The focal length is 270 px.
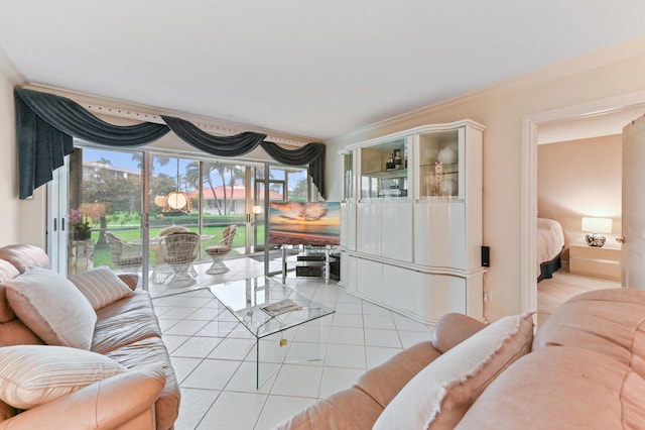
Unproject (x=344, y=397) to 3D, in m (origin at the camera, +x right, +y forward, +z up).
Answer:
(0.09, 1.10, -0.74)

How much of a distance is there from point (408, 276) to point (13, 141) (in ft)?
13.7

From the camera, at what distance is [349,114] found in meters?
3.54

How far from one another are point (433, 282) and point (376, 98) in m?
2.09

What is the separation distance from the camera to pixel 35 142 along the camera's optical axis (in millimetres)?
2652

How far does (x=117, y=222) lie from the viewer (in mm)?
3578

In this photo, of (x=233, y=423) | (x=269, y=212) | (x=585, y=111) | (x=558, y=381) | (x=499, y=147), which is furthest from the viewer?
(x=269, y=212)

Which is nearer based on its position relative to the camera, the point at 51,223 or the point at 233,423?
the point at 233,423

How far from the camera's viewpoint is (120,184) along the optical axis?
3539mm

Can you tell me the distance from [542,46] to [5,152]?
15.0 ft

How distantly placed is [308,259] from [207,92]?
9.33 feet

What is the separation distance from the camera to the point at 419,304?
2.90 metres

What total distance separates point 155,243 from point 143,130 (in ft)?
6.02

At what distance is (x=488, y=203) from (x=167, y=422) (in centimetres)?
310

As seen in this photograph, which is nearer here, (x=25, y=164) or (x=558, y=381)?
(x=558, y=381)

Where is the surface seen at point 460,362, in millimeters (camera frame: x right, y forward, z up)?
(371, 726, -398)

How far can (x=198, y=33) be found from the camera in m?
1.89

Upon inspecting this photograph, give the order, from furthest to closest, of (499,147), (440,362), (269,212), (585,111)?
(269,212)
(499,147)
(585,111)
(440,362)

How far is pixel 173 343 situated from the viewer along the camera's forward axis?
245 centimetres

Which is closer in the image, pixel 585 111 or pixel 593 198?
pixel 585 111

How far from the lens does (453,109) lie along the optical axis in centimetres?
307

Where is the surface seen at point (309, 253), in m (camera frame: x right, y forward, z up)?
(-0.22, 4.66, -0.67)

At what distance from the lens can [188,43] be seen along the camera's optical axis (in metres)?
2.00
